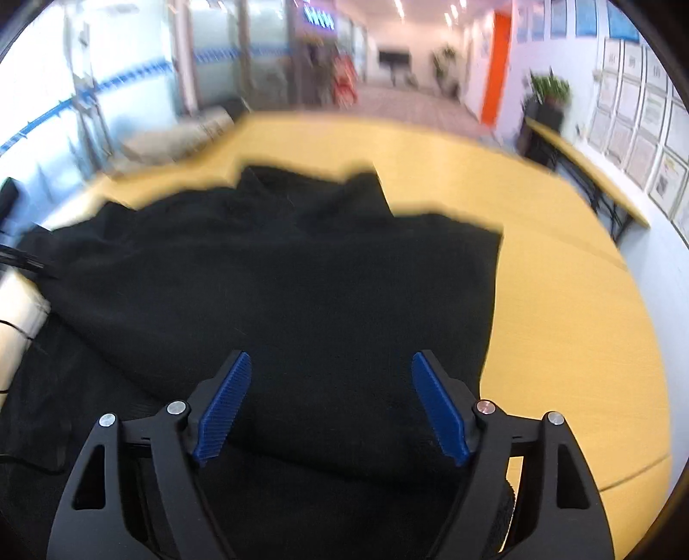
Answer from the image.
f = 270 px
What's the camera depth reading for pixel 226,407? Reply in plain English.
The range from the camera to pixel 226,407 is 0.082 m.
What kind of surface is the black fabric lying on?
It is lying on a light yellow wooden tabletop.
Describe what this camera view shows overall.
A black piece of fabric, which looks like a garment, is spread over a light wooden table. Two dark gripper fingers with blue pads reach in from the bottom of the view. Behind the table there are glass panels on the left, framed papers on the right wall, a potted plant and an orange upright panel.
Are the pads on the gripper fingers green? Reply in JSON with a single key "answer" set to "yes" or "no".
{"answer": "no"}
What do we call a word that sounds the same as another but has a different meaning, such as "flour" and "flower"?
Such a word is called a homophone.
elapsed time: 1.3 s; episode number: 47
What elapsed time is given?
1.3 s
